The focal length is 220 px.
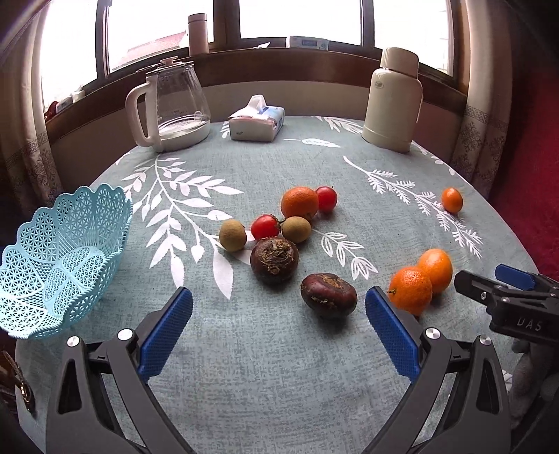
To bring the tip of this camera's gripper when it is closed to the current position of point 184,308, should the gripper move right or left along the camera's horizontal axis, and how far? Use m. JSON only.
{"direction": "left", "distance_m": 0.049}

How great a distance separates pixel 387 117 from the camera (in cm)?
37.3

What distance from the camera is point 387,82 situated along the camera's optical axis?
32.4cm

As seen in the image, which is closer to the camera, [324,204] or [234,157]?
[324,204]

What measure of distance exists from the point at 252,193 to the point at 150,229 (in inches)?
5.26

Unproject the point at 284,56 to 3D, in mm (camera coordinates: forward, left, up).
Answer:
(503, -21, 530)

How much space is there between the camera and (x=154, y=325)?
74mm

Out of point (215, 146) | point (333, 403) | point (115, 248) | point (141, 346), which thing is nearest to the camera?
point (141, 346)

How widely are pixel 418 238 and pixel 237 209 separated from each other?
0.215m

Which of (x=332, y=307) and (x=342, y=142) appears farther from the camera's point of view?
(x=342, y=142)

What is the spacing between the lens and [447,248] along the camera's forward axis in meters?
0.197

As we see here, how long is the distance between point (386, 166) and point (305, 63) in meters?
0.462

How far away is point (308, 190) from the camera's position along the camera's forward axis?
0.215m

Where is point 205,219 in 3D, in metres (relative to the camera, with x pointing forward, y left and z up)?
(0.230, 0.080, 0.011)

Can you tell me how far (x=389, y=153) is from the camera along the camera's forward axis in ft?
1.247

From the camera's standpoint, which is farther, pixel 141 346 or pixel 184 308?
pixel 184 308

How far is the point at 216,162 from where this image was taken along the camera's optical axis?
0.323m

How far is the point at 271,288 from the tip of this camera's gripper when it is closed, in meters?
0.043

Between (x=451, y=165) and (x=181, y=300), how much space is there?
119.0 cm

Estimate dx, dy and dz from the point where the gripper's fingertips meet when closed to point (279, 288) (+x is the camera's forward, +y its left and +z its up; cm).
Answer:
(4.0, -0.2, -1.4)

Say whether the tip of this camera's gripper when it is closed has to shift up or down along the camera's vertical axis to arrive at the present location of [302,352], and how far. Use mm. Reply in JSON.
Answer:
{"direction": "down", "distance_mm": 49}

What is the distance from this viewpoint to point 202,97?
39.7cm

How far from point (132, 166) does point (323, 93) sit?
23.51 inches

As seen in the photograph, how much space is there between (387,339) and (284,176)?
0.254 metres

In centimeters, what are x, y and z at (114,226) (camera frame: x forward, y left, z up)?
(19.7, 18.9, 0.3)

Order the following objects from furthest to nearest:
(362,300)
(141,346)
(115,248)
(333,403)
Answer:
(115,248), (362,300), (333,403), (141,346)

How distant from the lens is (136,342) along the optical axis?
62mm
